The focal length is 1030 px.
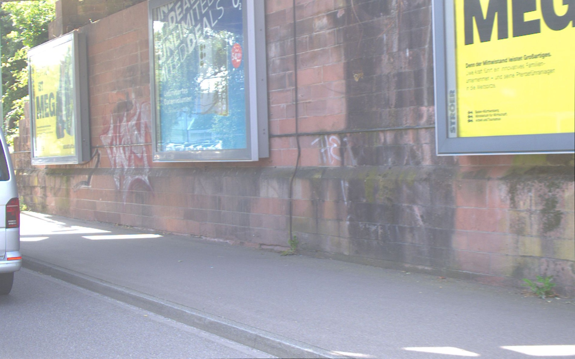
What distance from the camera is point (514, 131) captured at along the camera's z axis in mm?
9707

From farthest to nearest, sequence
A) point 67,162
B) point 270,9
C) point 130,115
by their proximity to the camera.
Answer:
1. point 67,162
2. point 130,115
3. point 270,9

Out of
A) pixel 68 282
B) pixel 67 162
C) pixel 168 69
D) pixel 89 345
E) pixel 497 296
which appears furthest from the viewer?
pixel 67 162

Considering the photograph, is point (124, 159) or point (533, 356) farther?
point (124, 159)

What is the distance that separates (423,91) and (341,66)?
7.02 feet

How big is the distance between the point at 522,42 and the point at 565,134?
1010 millimetres

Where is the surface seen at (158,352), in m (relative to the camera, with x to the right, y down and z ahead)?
(-1.00, 1.39, 8.10)

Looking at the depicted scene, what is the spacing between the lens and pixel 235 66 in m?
14.7

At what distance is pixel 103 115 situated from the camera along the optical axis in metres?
21.0

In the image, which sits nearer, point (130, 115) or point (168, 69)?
point (168, 69)

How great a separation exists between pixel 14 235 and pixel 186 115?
649 cm

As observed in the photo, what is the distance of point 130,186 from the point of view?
1950 centimetres

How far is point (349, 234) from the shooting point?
41.5ft

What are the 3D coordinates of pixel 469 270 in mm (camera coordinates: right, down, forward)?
(1901, 975, 10589)

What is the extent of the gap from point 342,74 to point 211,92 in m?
3.44

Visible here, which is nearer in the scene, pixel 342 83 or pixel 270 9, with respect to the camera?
pixel 342 83

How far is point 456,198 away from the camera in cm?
1081

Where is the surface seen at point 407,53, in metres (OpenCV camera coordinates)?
(1.38, -1.37, 11.63)

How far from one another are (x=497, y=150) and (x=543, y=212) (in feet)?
2.37

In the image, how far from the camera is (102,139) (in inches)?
828

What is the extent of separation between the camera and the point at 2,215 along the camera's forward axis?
10.2 metres

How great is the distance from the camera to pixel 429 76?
10771 mm

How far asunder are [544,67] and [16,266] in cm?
548
